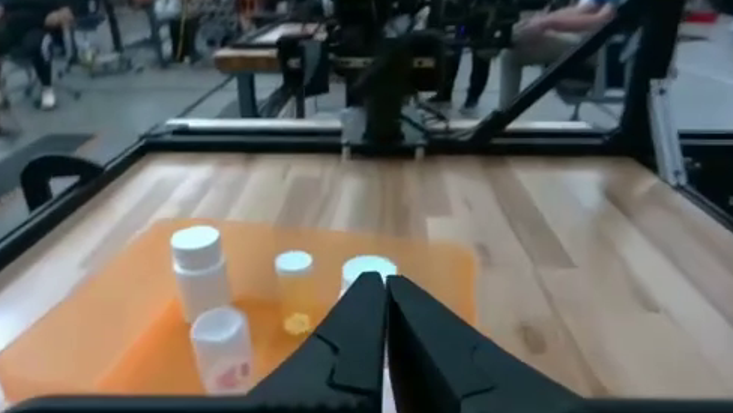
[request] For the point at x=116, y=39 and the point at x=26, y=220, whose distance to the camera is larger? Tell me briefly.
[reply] The point at x=116, y=39 is more distant.
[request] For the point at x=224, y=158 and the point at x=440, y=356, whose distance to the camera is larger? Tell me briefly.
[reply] The point at x=224, y=158 is more distant.
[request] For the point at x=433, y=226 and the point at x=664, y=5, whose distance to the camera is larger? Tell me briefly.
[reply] The point at x=664, y=5 is more distant.
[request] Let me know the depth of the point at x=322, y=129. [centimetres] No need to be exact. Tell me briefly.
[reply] It's roughly 79 centimeters from the lens.
